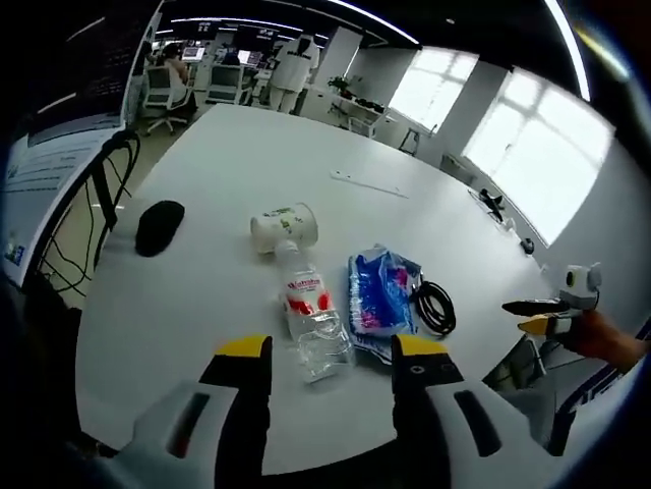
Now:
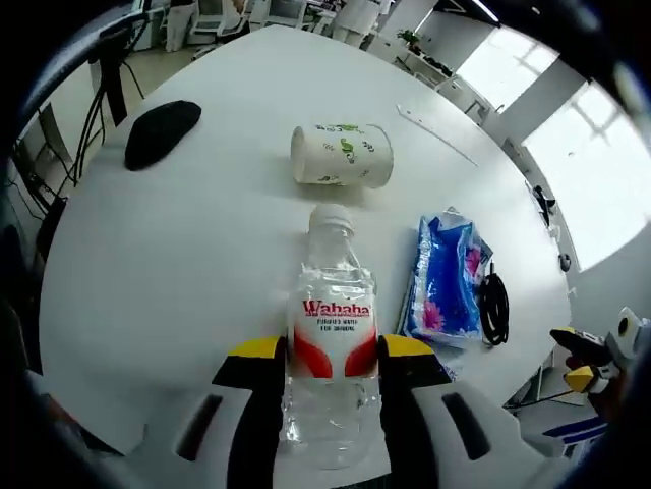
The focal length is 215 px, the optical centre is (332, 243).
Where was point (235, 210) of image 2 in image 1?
[223, 277]
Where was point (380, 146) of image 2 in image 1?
[307, 217]
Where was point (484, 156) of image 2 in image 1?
[418, 186]
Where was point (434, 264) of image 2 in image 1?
[364, 287]
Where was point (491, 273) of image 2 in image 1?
[422, 282]
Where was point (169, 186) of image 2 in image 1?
[174, 265]
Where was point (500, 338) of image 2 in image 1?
[448, 328]
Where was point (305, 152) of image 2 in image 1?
[260, 233]
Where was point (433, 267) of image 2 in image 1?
[363, 289]
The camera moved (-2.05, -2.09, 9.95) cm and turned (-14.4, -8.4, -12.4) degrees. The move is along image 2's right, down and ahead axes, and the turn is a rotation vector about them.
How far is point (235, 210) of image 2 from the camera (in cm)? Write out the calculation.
Match in image 1: (223, 277)
Lens distortion: too large to triangulate
Estimated depth ≈ 16.5 cm
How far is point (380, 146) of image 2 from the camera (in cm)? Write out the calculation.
Match in image 1: (307, 217)
Lens distortion: too large to triangulate
Estimated depth ≈ 17.6 cm
